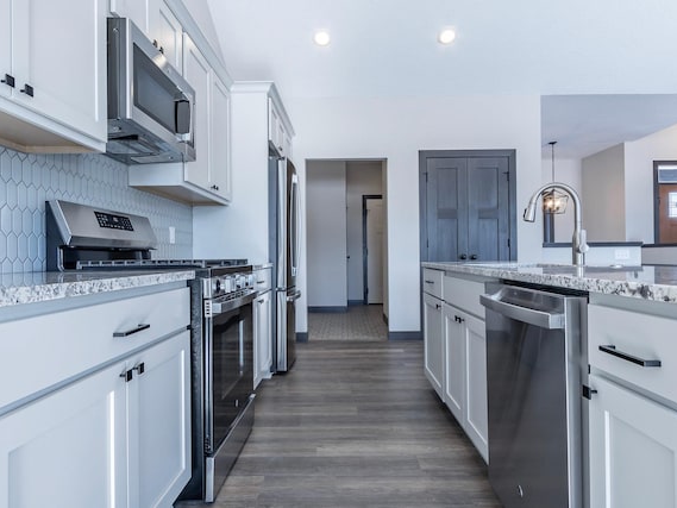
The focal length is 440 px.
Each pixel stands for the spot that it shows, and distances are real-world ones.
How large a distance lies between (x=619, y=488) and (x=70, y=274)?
1.55 meters

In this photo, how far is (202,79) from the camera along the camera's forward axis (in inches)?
106

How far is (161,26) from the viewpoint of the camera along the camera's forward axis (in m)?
2.11

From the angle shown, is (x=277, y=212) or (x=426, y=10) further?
(x=426, y=10)

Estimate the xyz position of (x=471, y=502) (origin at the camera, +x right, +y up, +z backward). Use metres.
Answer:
(0.50, -0.93, -1.65)

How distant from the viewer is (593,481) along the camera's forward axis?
1.02 metres

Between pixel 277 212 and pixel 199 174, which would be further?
pixel 277 212

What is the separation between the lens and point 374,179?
833 centimetres

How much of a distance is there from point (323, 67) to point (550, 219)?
616 cm

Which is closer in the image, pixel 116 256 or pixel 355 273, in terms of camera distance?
pixel 116 256

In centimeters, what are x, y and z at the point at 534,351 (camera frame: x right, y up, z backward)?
(55, -28, -124)

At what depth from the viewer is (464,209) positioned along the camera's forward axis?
4.91m

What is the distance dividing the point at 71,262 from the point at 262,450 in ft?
3.96

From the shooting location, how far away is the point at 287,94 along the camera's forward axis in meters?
4.85

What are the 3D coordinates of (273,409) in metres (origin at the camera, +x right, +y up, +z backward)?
(-0.40, -0.95, -2.67)

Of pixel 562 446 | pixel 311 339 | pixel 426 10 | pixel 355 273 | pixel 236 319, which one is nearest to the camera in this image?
pixel 562 446

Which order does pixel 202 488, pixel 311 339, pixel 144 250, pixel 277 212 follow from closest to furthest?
pixel 202 488 → pixel 144 250 → pixel 277 212 → pixel 311 339

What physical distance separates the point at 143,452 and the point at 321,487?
791 mm

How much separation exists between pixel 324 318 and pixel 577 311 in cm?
564

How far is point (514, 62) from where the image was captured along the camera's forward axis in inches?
178

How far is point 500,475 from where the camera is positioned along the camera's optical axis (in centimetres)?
150

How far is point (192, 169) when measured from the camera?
8.25 feet

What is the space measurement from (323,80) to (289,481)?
159 inches
